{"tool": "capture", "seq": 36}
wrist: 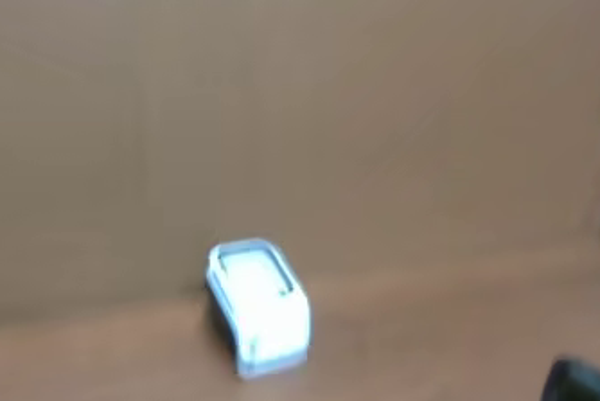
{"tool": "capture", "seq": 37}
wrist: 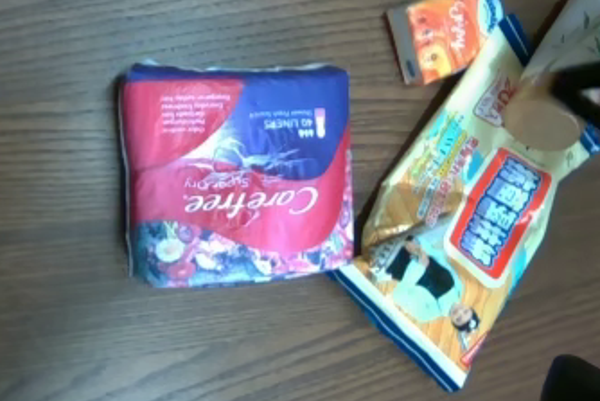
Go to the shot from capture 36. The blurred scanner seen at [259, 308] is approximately 9.8 cm in width.
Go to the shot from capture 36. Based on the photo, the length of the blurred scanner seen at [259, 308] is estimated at 15.7 cm.
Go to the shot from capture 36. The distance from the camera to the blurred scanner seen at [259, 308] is 63.5 cm.
